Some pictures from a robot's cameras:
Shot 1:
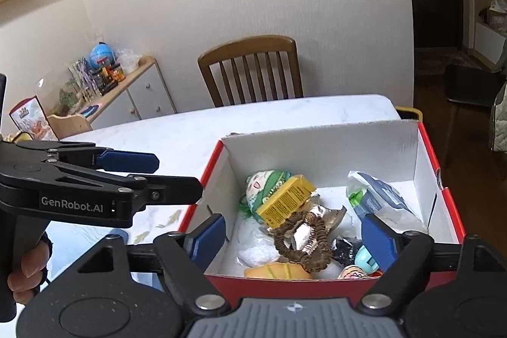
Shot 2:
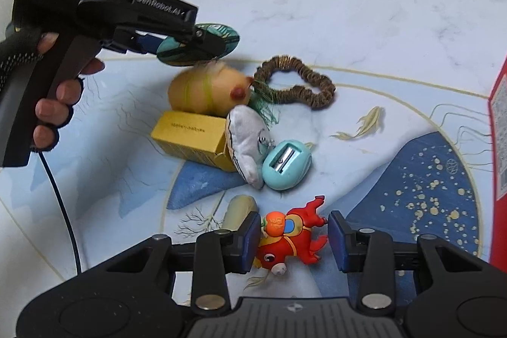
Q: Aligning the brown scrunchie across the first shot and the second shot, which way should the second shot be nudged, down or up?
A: down
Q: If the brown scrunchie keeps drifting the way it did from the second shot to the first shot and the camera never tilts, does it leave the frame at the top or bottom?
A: bottom
